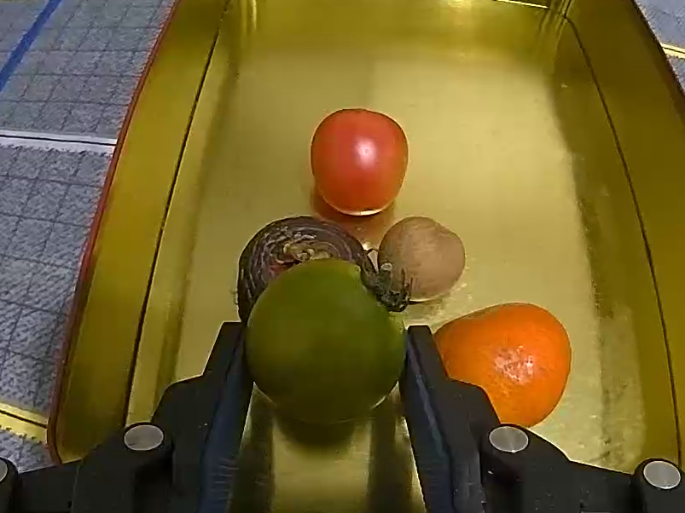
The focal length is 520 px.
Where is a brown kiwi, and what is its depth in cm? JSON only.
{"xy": [422, 258], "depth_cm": 14.5}
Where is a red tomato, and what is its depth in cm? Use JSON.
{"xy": [360, 161], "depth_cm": 15.7}
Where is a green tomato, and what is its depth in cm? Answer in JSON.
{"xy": [325, 341], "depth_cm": 9.7}
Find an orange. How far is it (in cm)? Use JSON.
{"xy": [507, 362], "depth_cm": 11.9}
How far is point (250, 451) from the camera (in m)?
0.134
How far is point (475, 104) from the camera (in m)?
0.205
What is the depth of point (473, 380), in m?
0.120
